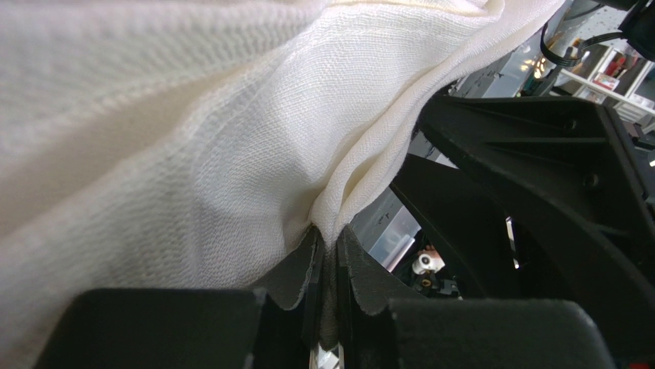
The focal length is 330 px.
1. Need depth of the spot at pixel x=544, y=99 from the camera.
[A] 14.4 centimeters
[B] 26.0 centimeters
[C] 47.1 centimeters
A
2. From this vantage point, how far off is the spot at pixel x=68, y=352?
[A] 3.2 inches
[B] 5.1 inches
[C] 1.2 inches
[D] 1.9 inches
C
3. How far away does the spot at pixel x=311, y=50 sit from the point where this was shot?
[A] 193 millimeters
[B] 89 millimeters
B
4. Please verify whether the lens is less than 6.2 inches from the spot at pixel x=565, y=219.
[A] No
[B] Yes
B
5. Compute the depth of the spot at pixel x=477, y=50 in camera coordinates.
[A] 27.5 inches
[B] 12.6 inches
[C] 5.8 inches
C
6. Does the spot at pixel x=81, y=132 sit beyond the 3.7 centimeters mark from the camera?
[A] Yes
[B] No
A
